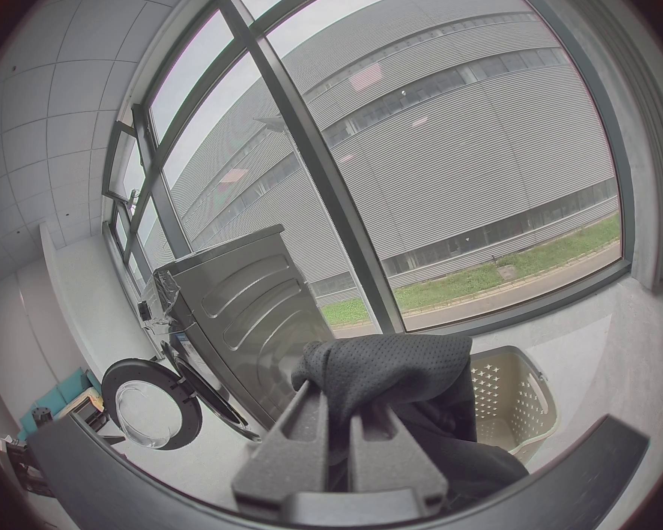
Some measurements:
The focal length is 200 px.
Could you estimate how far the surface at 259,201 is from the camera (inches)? approximately 41.9 in
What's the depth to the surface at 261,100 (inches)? approximately 32.6 in
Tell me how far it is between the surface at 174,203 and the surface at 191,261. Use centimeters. approximately 170.0 cm
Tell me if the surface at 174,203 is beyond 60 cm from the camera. yes
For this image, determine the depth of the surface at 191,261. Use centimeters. approximately 34.8 cm
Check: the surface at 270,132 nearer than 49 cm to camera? no
